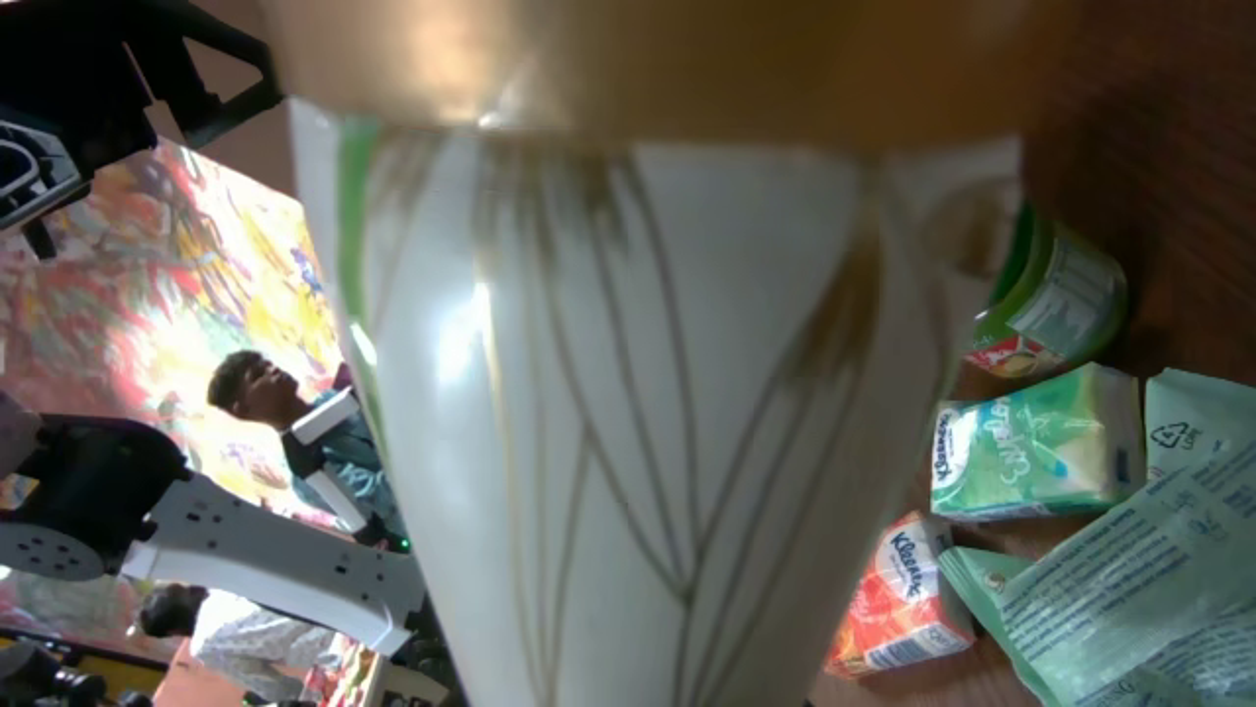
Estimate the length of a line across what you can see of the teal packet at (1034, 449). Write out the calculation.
Real size ≈ 4.7 cm
Opposite edges: (1028, 390), (1041, 515)
Apparent size = √((1041 − 1028)² + (515 − 390)²) = 126 px
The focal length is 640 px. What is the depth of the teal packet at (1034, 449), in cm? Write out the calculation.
Distance from the camera = focal length × real size / apparent size = 640 × 4.7 / 126 = 23.9 cm
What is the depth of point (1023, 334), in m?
0.248
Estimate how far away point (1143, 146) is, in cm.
28.3
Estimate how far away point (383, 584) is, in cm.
47.9
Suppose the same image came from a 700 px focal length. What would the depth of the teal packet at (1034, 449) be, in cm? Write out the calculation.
Distance from the camera = focal length × real size / apparent size = 700 × 4.7 / 126 = 26.1 cm
